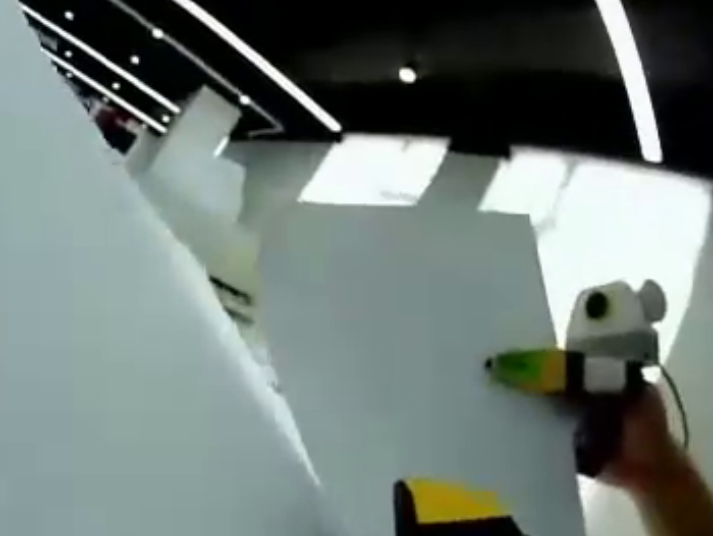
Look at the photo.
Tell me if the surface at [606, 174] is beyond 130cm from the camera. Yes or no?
yes
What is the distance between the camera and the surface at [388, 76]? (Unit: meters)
3.511m
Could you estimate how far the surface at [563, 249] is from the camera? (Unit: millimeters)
2692mm
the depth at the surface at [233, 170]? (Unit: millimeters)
1072mm
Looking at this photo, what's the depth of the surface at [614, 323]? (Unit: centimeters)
27.4cm
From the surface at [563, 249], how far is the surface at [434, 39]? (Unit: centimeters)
174.1cm
